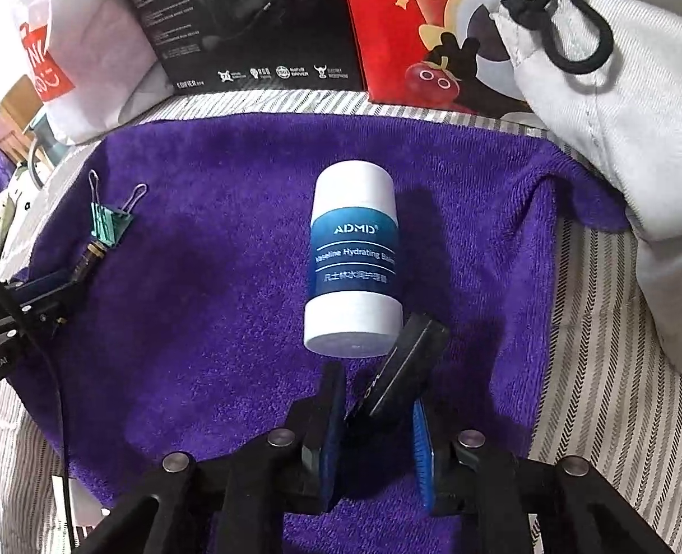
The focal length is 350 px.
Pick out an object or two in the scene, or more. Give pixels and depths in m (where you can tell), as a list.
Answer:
- grey drawstring pouch [677,126]
- towel [200,324]: 0.162 m
- binder clip [108,225]: 0.201 m

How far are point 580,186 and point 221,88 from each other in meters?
0.296

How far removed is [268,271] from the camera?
165 millimetres

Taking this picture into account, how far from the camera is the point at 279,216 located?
17.9 cm

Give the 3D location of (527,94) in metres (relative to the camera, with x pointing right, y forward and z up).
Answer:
(0.066, 0.099, 0.067)

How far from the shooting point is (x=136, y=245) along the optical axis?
0.660 ft

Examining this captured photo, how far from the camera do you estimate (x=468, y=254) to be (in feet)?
0.473

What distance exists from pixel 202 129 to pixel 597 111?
0.675ft

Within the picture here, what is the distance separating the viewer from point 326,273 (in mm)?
119

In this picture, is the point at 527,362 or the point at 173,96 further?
the point at 173,96

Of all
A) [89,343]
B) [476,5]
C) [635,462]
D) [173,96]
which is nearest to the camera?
[635,462]

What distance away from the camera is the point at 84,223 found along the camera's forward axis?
8.80 inches

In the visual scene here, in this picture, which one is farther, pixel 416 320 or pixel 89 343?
pixel 89 343

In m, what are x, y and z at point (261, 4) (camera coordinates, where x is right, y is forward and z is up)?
(-0.061, 0.179, 0.188)

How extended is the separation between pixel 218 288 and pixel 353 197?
86 mm

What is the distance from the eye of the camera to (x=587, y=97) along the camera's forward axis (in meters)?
0.070

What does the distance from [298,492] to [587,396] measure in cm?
12.1

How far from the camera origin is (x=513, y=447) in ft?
0.274
